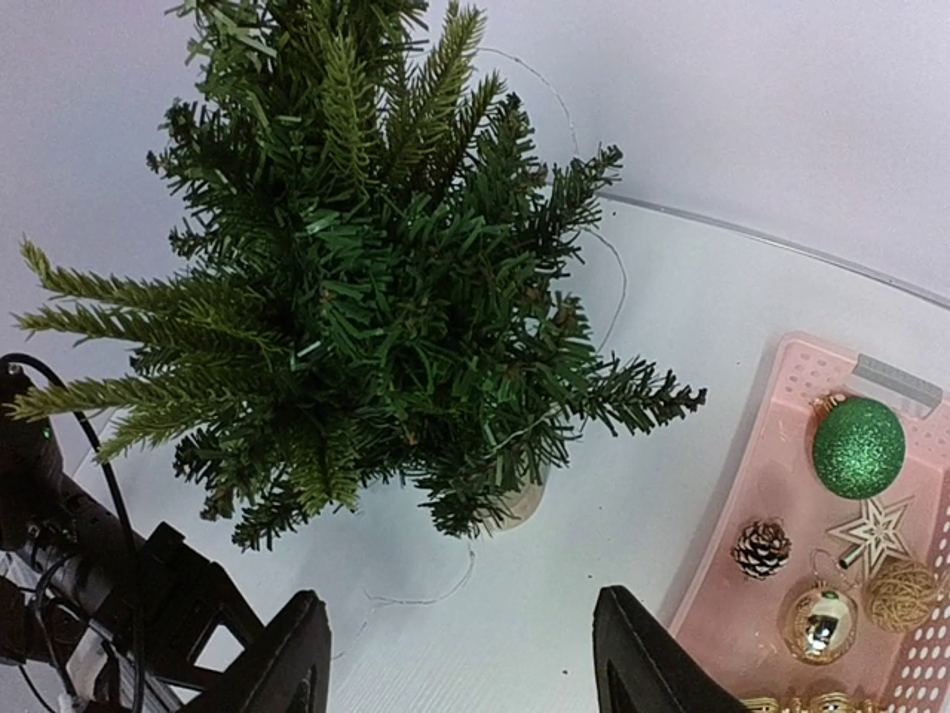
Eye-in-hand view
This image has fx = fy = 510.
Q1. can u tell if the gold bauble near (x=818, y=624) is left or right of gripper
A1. right

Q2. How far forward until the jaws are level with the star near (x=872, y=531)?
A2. about 5.6 inches

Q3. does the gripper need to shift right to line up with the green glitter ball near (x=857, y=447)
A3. yep

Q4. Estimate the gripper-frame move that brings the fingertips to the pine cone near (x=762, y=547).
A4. right by 8.3 inches, down by 6.4 inches and forward by 5.7 inches

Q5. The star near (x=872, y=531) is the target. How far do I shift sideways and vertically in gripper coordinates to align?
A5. right by 12.8 inches and down by 6.6 inches

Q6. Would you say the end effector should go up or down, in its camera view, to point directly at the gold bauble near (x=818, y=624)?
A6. down

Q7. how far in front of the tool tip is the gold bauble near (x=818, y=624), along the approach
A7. about 3.3 inches

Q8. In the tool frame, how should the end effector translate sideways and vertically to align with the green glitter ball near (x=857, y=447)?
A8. right by 11.1 inches and down by 3.8 inches

